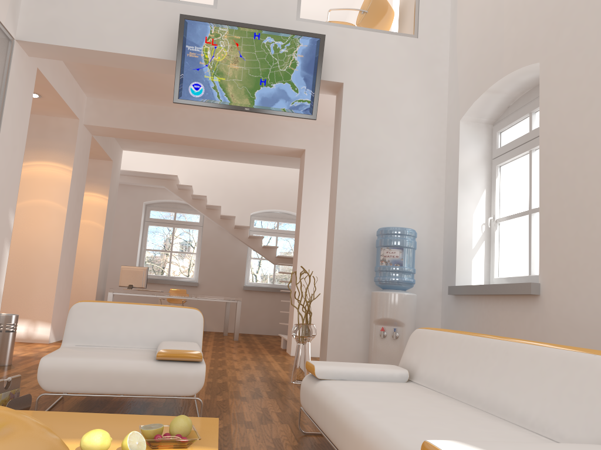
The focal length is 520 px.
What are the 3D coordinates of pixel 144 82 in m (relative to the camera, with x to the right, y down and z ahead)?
(-2.00, -1.83, 6.66)

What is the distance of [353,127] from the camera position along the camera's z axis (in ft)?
17.2

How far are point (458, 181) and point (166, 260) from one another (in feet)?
31.2

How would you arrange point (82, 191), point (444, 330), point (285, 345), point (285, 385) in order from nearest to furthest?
point (444, 330) < point (285, 385) < point (82, 191) < point (285, 345)

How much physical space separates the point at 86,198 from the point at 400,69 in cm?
615

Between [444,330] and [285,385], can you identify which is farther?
[285,385]

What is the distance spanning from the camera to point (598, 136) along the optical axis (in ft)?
10.3

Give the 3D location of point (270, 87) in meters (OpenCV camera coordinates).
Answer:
(-0.29, -1.34, 5.05)

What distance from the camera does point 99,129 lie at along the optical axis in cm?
743

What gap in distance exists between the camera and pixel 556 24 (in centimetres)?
366

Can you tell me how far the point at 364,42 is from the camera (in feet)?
17.7

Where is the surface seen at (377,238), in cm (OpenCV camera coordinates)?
(72, 13, 488)

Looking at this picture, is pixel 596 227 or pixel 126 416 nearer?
pixel 126 416

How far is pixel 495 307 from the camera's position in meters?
4.12

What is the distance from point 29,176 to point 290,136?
3585 mm

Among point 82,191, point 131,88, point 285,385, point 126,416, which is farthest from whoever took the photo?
point 82,191

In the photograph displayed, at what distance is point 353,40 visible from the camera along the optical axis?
5378mm

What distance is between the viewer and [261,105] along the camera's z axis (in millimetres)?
5058

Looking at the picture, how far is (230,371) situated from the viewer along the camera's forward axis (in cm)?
530

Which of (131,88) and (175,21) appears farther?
(131,88)

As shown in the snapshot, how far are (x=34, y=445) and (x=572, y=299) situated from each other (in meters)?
3.41

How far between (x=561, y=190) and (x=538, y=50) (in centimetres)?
115

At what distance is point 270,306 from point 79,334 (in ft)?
25.8
